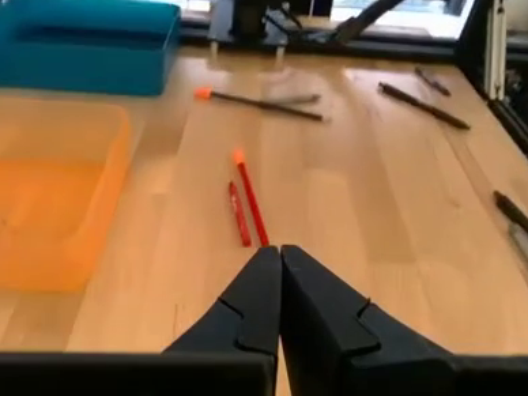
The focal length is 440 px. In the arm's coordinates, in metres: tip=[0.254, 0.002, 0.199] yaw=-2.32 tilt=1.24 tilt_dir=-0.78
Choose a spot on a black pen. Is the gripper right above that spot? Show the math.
Black pen: at (506, 207)
Going straight down, the gripper lands: below the image
Offset right in the image ≈ 0.282 m
Offset up in the image ≈ 0.272 m
Image right, in the arm's axes = (cos(yaw), sin(yaw)) = (cos(-2.32), sin(-2.32)) = (-0.681, -0.732)
Image up, in the arm's axes = (-sin(yaw), cos(yaw)) = (0.732, -0.681)
Move = offset right · image right + offset up · image up = 0.282 · (-0.681, -0.732) + 0.272 · (0.732, -0.681) = (0.007, -0.392) m
New position = tip + move = (0.254, 0.002) + (0.007, -0.392) = (0.261, -0.390) m
Distance to move = √(0.007² + (-0.392)²) = 0.392 m
Lined up (within 0.02 m)? 0.392 ≥ 0.02, so no
